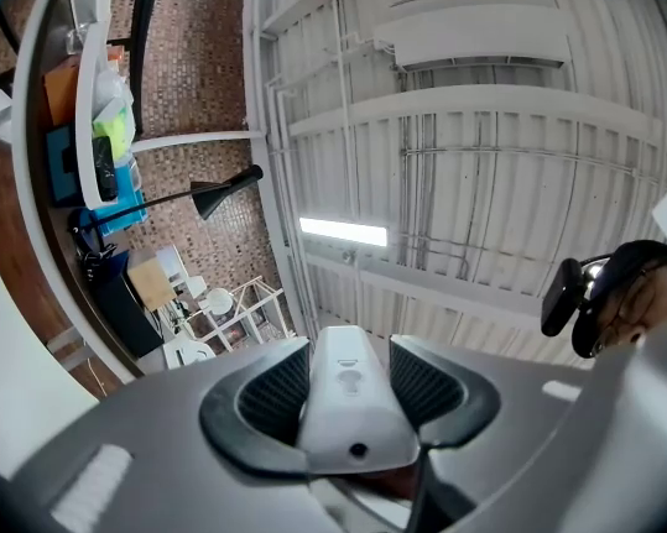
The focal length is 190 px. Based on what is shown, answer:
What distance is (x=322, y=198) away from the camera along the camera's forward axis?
2.640 m

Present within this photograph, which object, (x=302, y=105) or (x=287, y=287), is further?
(x=287, y=287)

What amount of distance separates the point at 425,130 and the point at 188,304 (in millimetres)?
3362

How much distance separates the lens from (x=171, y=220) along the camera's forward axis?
1784 millimetres

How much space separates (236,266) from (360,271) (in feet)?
5.838

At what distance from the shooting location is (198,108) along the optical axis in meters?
1.545

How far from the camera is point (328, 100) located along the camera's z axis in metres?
1.843

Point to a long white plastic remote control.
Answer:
[347,395]

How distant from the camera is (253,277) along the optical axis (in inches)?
112.26

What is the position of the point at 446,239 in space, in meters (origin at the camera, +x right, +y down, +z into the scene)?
(1.227, -0.279, 1.828)

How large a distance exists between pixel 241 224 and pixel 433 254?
2.572 metres

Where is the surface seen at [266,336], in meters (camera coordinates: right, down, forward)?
(-1.129, 1.207, 3.039)

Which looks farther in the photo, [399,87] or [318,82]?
[318,82]

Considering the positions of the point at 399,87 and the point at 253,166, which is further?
the point at 399,87

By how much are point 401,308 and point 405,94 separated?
2625 millimetres

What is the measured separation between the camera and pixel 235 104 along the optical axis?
6.070ft

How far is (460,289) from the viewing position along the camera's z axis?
5.905 feet

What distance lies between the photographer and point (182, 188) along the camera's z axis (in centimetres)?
177.9
